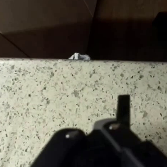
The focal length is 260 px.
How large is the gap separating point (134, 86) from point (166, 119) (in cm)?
5.1

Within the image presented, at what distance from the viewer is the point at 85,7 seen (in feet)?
3.956

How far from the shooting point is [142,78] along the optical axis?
11.00 inches

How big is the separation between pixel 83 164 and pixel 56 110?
18.9cm

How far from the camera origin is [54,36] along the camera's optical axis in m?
0.971

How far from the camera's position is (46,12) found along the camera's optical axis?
91.6 cm

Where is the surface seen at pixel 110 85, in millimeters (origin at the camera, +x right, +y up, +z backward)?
(30, -2, -290)

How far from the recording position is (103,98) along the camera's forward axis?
0.287m

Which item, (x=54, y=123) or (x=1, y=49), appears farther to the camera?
(x=1, y=49)

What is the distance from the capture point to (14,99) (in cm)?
32.7

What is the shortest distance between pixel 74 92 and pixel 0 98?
0.092 metres

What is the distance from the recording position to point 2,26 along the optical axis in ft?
2.391

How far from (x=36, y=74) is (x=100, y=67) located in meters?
0.079

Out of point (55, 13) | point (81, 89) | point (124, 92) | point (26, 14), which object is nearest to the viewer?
point (124, 92)

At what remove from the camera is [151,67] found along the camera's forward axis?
0.280 metres

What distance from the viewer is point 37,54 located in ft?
2.881

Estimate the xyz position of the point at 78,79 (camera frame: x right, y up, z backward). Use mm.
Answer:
(-5, 4, -307)

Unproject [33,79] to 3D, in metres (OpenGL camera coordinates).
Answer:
(-0.057, 0.004, -0.328)

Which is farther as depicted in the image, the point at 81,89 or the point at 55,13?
the point at 55,13

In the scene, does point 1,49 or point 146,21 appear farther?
point 146,21

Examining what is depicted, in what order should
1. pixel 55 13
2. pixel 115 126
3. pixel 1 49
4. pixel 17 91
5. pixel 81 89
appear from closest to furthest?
pixel 115 126 → pixel 81 89 → pixel 17 91 → pixel 1 49 → pixel 55 13

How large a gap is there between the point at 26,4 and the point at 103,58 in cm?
53.2

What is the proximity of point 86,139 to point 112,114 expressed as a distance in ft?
0.509
